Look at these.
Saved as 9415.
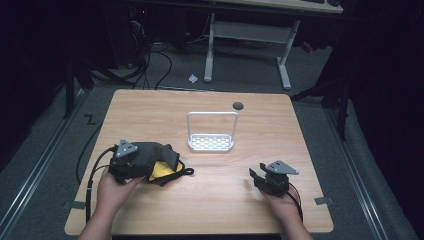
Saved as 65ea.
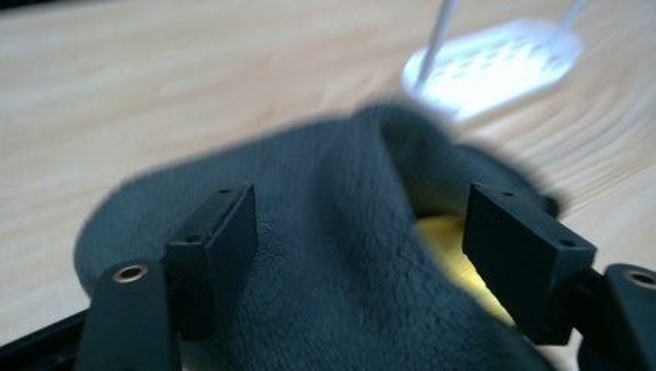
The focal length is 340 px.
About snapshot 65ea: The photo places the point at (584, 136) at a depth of 24.4 cm.
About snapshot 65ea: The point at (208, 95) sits 25.5 cm from the camera.
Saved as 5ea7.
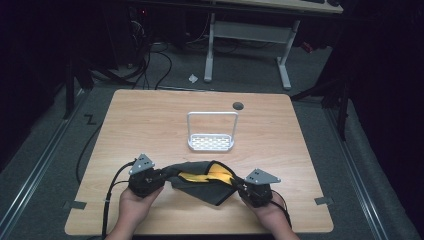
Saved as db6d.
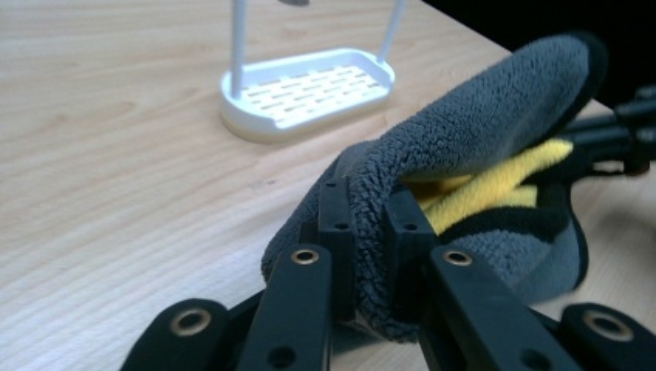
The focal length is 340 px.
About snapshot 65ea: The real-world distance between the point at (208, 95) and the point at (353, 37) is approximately 14.1 cm.
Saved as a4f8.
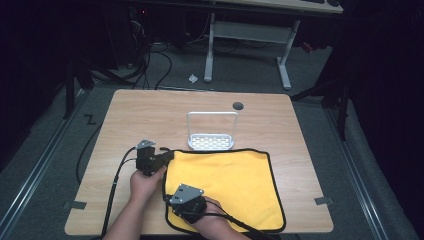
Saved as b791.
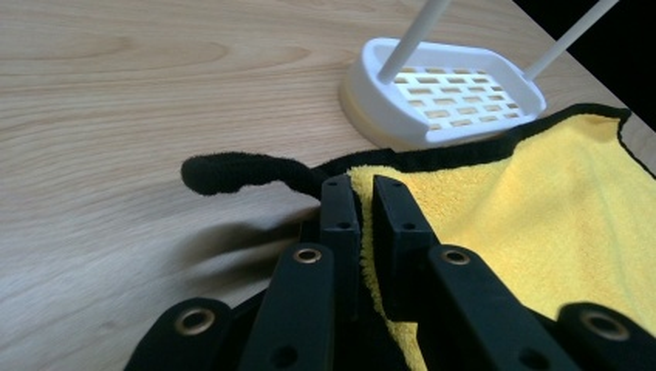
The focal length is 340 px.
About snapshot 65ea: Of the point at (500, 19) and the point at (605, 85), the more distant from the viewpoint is the point at (500, 19).
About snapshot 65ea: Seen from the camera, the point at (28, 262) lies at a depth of 17.9 cm.
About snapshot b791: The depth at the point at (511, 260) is 16.1 cm.
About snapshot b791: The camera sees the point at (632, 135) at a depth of 37.1 cm.
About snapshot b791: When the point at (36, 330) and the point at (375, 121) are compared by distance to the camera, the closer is the point at (36, 330).
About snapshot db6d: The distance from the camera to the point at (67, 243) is 16.8 cm.
